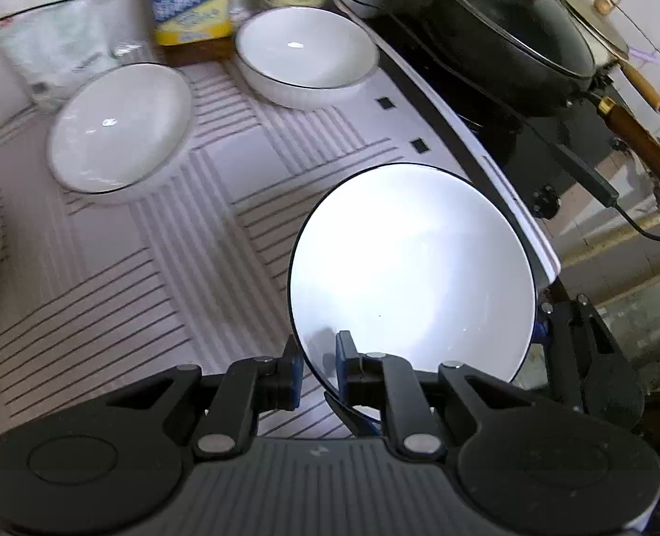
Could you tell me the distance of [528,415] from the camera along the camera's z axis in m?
0.065

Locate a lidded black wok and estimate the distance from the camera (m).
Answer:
(515, 40), 0.265 m

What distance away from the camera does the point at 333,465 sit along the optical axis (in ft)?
0.184

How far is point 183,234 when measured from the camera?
0.786 ft

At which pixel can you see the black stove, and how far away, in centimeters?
(492, 125), 36.4 centimeters

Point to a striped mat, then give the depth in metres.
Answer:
(134, 261), 0.227 metres

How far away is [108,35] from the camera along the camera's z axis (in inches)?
9.49

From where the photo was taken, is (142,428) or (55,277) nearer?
(142,428)

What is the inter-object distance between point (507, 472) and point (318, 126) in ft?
0.943

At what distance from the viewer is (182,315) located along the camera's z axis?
22.4cm

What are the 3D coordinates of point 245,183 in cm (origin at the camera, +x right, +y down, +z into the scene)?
(-6.4, -6.4, 26.0)

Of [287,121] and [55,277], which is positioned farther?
[287,121]

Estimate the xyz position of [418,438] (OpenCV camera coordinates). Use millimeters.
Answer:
(18, 33, 62)

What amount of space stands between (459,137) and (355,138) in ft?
0.369

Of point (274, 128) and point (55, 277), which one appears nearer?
point (55, 277)

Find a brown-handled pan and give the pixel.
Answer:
(638, 143)

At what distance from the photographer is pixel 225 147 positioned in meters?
0.266

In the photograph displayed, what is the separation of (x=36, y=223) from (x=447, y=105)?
1.346ft

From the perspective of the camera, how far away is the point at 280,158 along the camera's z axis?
0.889 ft

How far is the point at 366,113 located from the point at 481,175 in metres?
0.124

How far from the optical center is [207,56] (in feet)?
0.948
